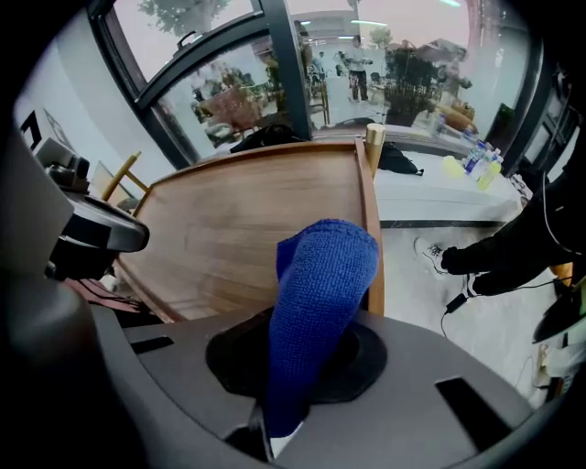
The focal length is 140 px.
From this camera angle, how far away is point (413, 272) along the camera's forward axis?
0.642 meters

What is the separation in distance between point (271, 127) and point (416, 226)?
100.4 cm

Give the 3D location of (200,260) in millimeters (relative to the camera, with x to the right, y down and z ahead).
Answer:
(-129, 36, 157)

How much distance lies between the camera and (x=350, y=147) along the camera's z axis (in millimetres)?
185

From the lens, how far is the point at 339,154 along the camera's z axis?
7.47 inches

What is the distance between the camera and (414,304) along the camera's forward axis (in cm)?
56.5

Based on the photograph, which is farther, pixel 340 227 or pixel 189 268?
pixel 189 268

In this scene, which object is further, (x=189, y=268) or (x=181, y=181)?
(x=181, y=181)

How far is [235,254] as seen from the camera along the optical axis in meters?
0.150

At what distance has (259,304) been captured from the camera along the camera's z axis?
118mm

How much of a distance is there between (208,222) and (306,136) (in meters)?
0.622

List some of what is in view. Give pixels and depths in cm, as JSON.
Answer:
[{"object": "blue cloth", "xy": [320, 294], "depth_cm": 5.2}]

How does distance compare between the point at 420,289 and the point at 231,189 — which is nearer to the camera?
the point at 231,189

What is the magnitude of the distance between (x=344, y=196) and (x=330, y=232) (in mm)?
106

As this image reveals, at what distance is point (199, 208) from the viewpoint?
8.21 inches

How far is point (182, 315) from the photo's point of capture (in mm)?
131

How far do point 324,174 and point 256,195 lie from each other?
0.098 metres

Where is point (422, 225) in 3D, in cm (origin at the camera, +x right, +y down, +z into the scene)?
(78.7, -4.5, 71.4)
